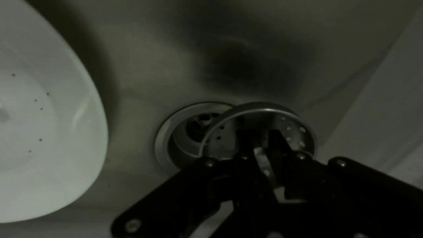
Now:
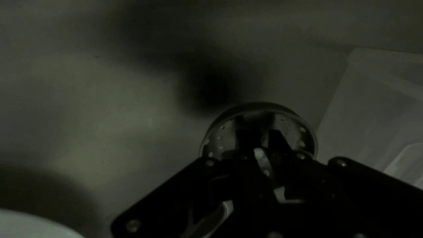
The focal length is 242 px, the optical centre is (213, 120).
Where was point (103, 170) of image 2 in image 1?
[130, 19]
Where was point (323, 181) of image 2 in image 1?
on the gripper
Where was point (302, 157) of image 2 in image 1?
on the gripper
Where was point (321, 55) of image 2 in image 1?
out of view
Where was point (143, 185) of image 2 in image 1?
[168, 62]
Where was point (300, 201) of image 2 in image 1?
on the gripper
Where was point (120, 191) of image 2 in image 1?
[142, 59]
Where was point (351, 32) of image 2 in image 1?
out of view
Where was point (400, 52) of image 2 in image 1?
out of view
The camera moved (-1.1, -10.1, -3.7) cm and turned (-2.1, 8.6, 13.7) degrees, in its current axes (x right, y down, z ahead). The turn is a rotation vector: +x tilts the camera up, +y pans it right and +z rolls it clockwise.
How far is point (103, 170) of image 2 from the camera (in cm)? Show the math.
Match in image 1: (130, 19)
Lens distortion: small
Without the rotation = (130, 19) rotated by (2.1, -8.6, -13.7) degrees = (60, 30)
Shift in y = 30 - 170 = -140 px
Pixels from centre = 30 - 120 = -90 px
Depth = (focal length * move down - pixels from centre * move ahead) / shift = (242 * (-10.1) - (-90) * (-3.7)) / (-140) = (-2444.2 - 333) / (-140) = -2777.2 / (-140) = 19.8 cm
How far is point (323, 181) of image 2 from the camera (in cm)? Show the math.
Match in image 1: it moves with the camera, so can't triangulate
Estimated depth: about 9.9 cm
